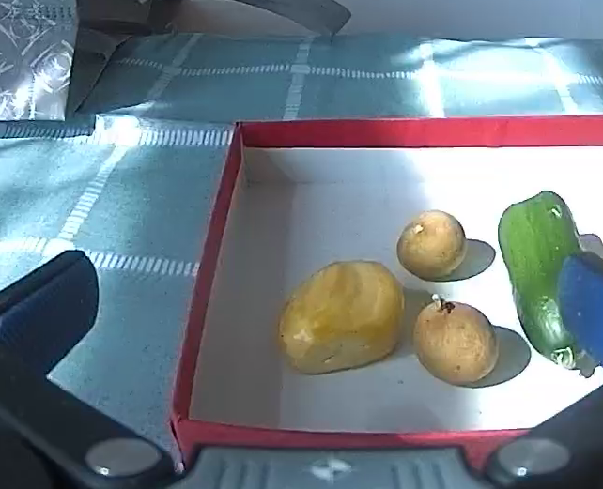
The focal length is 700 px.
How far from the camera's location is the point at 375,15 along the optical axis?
66.0 centimetres

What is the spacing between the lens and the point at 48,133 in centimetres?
39.3

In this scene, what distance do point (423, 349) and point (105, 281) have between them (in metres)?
0.140

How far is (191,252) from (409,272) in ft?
0.320

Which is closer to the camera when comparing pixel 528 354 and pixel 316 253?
pixel 528 354

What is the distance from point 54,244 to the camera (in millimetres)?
311

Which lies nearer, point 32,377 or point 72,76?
point 32,377

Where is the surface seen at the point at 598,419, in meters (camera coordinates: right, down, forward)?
(0.030, 0.020, 0.068)

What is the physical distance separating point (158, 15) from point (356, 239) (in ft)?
1.200

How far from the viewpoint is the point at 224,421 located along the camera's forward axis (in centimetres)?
23.2

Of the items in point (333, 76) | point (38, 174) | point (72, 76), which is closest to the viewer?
point (38, 174)

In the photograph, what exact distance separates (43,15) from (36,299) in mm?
322

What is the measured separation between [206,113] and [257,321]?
0.183 meters

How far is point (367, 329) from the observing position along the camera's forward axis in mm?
242

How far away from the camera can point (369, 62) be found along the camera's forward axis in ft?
1.553

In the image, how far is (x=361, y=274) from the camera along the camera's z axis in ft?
0.839

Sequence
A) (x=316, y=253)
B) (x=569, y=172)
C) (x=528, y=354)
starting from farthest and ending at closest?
(x=569, y=172) → (x=316, y=253) → (x=528, y=354)

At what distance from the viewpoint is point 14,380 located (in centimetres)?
8.1

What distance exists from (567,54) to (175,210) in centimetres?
32.4

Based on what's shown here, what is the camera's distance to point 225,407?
0.782ft

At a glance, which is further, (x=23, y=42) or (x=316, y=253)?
(x=23, y=42)

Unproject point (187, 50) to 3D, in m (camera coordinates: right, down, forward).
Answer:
(-0.087, -0.144, 0.507)

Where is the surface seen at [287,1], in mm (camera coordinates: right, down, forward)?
(-11, -172, 477)
